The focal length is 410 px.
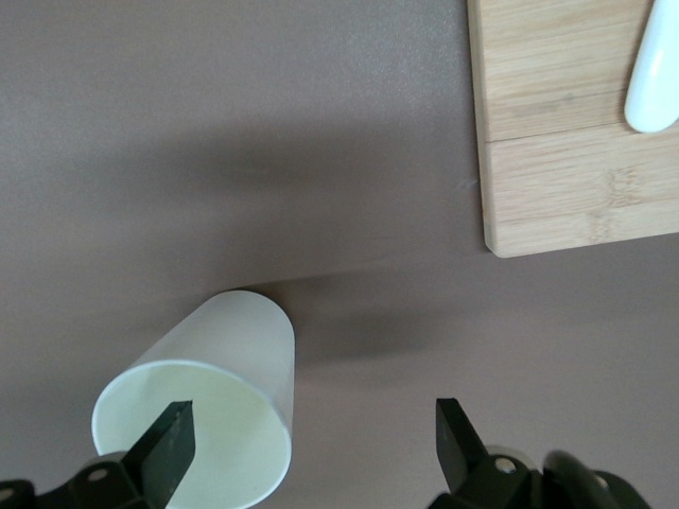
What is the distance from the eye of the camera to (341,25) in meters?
0.176

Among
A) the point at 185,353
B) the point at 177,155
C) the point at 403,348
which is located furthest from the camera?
the point at 403,348

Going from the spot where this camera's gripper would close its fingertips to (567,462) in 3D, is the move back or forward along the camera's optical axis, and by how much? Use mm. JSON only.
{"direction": "back", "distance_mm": 60}

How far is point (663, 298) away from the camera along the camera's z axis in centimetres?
21.5

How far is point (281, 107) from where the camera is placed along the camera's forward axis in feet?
0.618

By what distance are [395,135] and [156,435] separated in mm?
153

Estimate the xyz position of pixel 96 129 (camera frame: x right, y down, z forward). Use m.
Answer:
(-0.117, -0.060, 0.194)

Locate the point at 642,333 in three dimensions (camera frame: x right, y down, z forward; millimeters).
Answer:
(164, 42, 222)

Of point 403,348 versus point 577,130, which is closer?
point 577,130

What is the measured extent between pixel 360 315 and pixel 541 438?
140 millimetres

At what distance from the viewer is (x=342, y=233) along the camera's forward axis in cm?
20.8

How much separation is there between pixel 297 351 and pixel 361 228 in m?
0.081

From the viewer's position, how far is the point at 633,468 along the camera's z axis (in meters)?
0.255

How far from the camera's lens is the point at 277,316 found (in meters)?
0.211

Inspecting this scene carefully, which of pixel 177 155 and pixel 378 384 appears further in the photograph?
pixel 378 384

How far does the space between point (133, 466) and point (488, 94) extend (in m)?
0.184

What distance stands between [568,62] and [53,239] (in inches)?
10.22

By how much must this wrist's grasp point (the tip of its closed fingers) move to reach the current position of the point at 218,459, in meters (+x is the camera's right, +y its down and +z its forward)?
(-0.046, 0.034, 0.023)

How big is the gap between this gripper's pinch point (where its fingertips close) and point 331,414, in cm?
9.2

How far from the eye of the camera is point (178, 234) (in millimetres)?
212

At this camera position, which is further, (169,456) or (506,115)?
(506,115)

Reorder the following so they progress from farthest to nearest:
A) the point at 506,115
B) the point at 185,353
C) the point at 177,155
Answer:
1. the point at 177,155
2. the point at 506,115
3. the point at 185,353

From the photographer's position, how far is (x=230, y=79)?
0.185 metres

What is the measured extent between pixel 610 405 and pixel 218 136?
0.869 feet

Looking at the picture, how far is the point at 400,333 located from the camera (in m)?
0.227

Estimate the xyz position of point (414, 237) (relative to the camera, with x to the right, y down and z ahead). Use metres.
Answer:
(0.037, -0.010, 0.208)

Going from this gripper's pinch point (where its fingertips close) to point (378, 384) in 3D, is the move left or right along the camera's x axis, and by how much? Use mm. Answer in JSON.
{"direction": "right", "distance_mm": 32}
